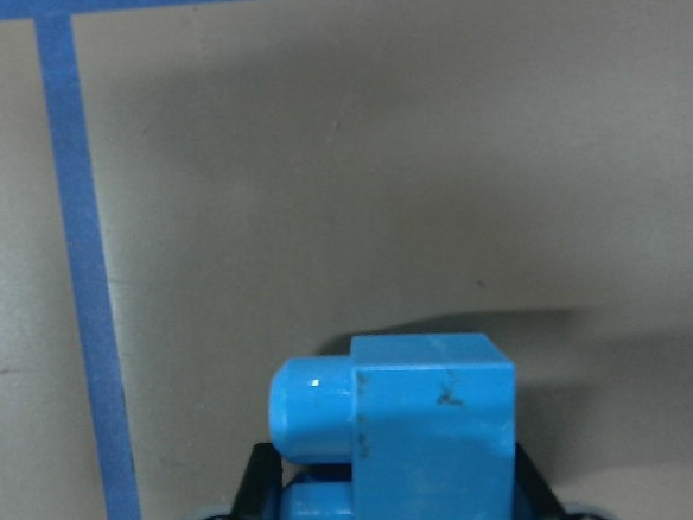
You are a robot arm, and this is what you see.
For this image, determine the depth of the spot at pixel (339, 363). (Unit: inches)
5.2in.
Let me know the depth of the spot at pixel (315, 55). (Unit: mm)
149mm.
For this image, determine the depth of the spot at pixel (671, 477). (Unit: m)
0.167m.
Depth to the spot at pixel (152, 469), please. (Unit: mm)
168mm.
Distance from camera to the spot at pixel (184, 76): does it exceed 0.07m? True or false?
True.
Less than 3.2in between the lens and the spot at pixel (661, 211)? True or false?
False.
